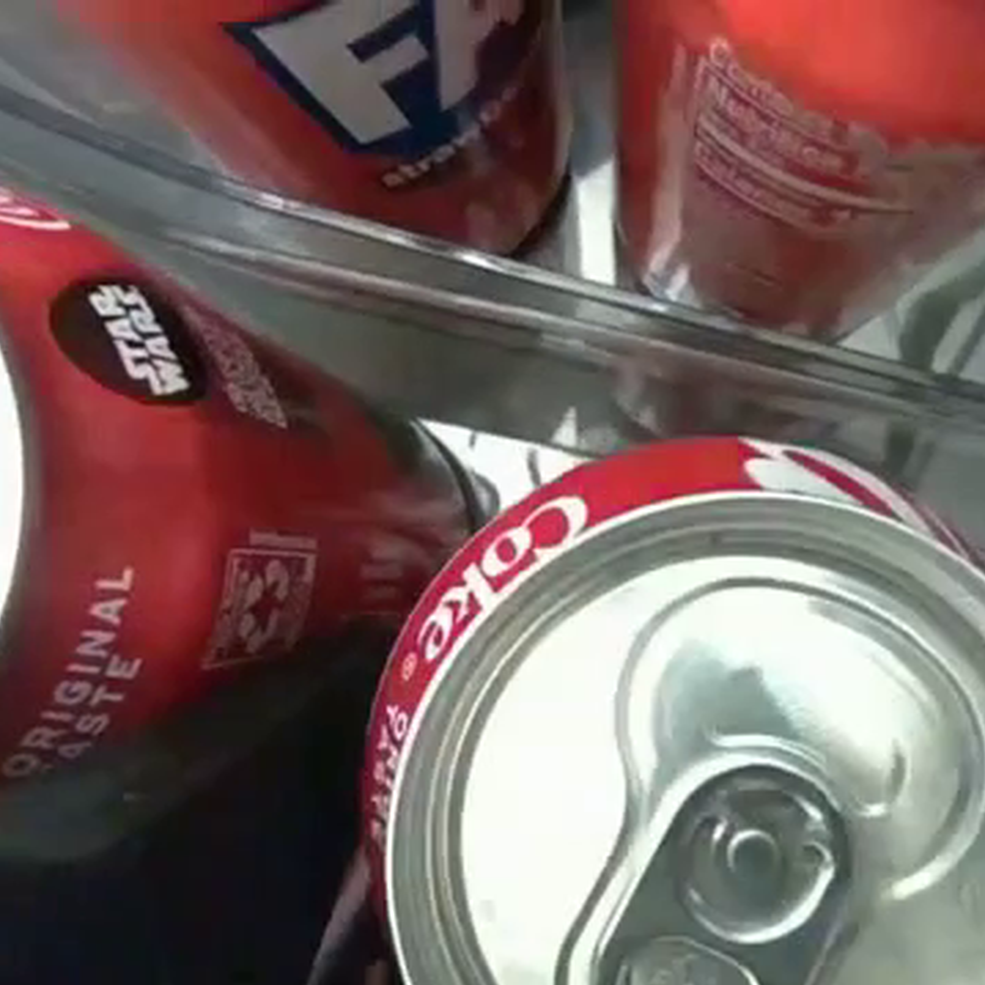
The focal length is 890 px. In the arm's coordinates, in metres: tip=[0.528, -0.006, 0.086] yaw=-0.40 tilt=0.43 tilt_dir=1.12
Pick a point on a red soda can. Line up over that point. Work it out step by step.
Red soda can: at (744, 742)
Going straight down, the gripper lands at: (696, 658)
Offset right in the image ≈ 0.000 m
Offset up in the image ≈ -0.002 m
Image right, in the arm's axes = (cos(yaw), sin(yaw)) = (cos(-0.40), sin(-0.40)) = (0.921, -0.389)
Image up, in the arm's axes = (-sin(yaw), cos(yaw)) = (0.389, 0.921)
Move = offset right × image right + offset up × image up = 0.000 × (0.921, -0.389) + (-0.002) × (0.389, 0.921) = (-0.001, -0.002) m
Goal = tip + move = (0.528, -0.006) + (-0.001, -0.002) = (0.527, -0.008) m
Distance to move = √((-0.001)² + (-0.002)²) = 0.002 m
Lined up already (within 0.02 m)? 0.002 < 0.02, so yes
